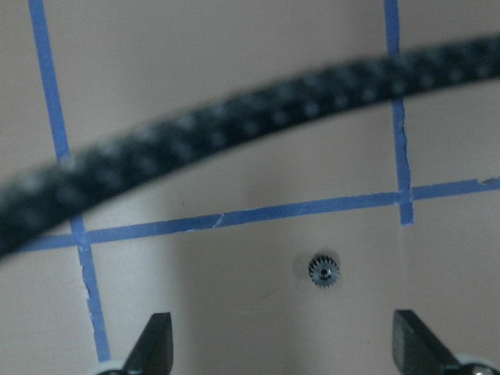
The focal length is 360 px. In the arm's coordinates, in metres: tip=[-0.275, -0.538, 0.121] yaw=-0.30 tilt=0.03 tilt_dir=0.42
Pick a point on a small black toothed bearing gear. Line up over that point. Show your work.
Small black toothed bearing gear: at (323, 269)
Going straight down, the gripper lands at: (266, 250)
Error right in the picture ≈ 0.042 m
Error up in the picture ≈ -0.015 m
Picture right, in the arm's axes = (cos(yaw), sin(yaw)) = (cos(-0.30), sin(-0.30)) = (0.955, -0.296)
Picture up, in the arm's axes = (-sin(yaw), cos(yaw)) = (0.296, 0.955)
Move = error right × picture right + error up × picture up = 0.042 × (0.955, -0.296) + (-0.015) × (0.296, 0.955) = (0.036, -0.027) m
Target = tip + move = (-0.275, -0.538) + (0.036, -0.027) = (-0.239, -0.565) m
Distance to move = √(0.036² + (-0.027)²) = 0.045 m
Lined up before the move (within 0.02 m)? 0.045 ≥ 0.02, so no
